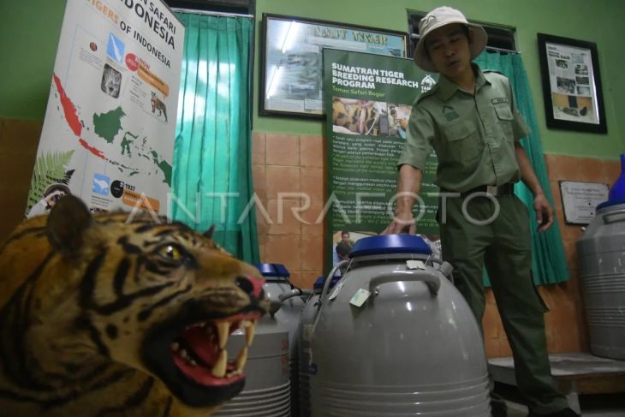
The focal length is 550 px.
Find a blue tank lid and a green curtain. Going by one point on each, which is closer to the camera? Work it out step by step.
Blue tank lid: at (389, 246), depth ≈ 195.9 cm
Green curtain: at (216, 133), depth ≈ 309.1 cm
Compare the depths: 195.9 < 309.1
Closer: blue tank lid
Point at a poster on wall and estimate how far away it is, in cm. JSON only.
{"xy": [370, 145], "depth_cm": 334.1}
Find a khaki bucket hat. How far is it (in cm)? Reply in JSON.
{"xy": [441, 21], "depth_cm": 239.0}
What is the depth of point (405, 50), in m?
3.58
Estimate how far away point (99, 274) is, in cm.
117.7
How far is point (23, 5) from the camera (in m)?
3.17
